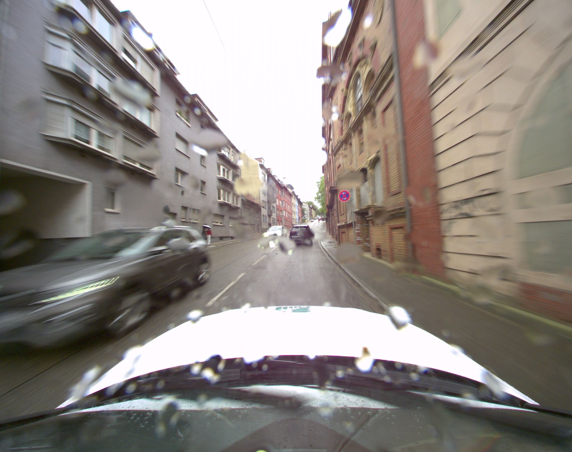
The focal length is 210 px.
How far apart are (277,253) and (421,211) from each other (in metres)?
7.80

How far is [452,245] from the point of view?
15.2 feet

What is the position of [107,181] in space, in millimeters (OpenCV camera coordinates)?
(-9009, -2084, 10547)

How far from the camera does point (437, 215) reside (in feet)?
16.4

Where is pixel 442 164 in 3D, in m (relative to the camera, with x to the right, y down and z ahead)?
(3.44, -1.35, 4.84)

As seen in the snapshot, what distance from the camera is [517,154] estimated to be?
329 centimetres

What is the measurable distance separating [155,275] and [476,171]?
6126mm

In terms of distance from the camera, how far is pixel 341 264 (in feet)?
25.8

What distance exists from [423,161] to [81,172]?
1307 centimetres

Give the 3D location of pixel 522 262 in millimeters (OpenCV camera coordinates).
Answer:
(3577, 578, 3288)

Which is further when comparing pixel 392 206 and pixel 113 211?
pixel 113 211

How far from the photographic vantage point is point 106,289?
305 cm

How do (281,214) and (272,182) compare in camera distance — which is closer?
(272,182)

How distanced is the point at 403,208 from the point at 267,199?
128 feet

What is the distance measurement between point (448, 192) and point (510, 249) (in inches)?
64.6

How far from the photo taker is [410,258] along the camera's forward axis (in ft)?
19.5

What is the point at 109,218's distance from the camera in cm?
1061

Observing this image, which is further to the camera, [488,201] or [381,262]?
[381,262]

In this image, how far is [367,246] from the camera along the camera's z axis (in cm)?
1051

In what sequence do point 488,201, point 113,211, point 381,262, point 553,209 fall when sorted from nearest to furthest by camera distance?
point 553,209 < point 488,201 < point 381,262 < point 113,211

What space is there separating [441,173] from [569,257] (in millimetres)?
2631

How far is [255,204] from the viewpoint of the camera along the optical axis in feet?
117

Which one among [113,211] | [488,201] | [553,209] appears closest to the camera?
[553,209]
